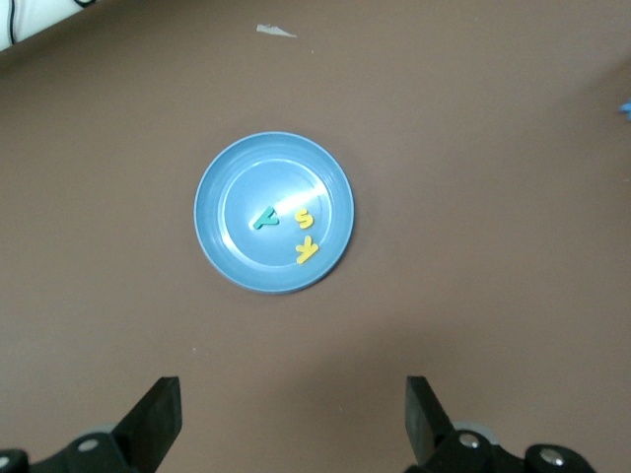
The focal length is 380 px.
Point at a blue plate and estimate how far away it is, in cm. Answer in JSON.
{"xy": [274, 212], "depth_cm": 48.9}
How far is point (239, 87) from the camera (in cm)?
50.3
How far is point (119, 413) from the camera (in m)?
0.50
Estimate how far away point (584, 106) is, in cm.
47.9
